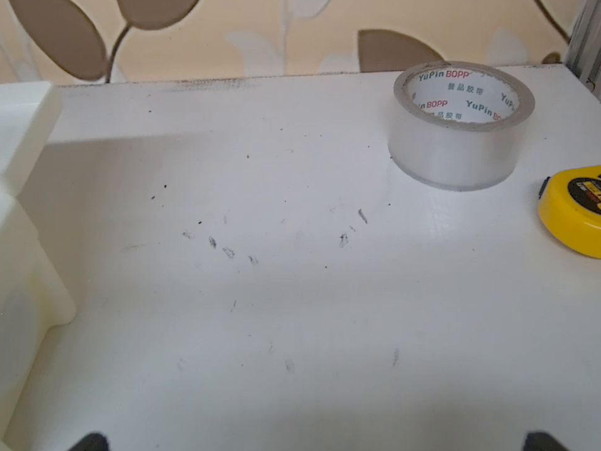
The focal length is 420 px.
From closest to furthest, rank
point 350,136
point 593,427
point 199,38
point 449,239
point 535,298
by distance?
point 593,427
point 535,298
point 449,239
point 350,136
point 199,38

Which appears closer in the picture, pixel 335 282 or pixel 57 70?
pixel 335 282

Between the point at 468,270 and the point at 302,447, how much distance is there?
133 millimetres

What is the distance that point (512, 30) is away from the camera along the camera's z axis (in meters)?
0.46

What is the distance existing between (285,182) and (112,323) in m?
0.14

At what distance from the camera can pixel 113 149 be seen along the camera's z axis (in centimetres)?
34.8

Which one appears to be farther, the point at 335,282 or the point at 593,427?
the point at 335,282

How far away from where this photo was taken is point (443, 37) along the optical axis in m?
0.46

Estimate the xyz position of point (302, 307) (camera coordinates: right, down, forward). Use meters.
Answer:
(0.002, 0.042, 0.231)

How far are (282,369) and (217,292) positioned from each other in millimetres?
59

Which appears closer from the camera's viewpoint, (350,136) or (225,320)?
(225,320)

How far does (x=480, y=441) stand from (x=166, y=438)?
0.14 meters

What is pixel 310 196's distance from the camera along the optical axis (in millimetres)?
297

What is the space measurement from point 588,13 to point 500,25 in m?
0.10

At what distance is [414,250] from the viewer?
256 mm

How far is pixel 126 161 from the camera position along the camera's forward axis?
33.5 cm

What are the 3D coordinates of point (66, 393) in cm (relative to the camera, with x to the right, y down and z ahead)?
(-11.1, 7.5, 20.2)

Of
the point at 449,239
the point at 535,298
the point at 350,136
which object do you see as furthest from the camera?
the point at 350,136

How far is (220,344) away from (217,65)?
33.3cm

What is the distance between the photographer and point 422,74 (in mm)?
331

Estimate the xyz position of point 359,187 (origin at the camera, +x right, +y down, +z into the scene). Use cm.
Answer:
(4.3, -2.6, 30.1)

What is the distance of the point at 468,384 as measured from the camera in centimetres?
19.7

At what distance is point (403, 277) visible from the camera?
242 mm
